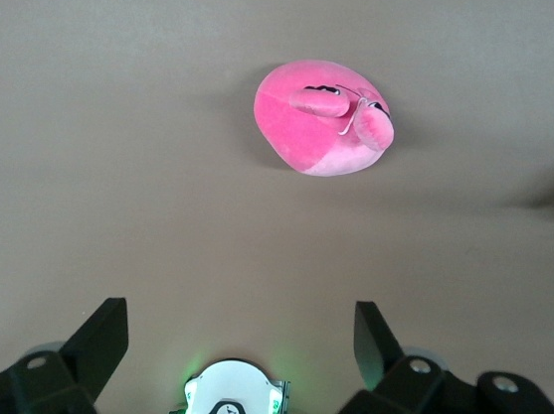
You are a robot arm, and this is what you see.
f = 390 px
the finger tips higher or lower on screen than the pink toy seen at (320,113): Lower.
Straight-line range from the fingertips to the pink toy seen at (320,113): 27.4 cm.
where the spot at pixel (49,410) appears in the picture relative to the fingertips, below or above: Below.
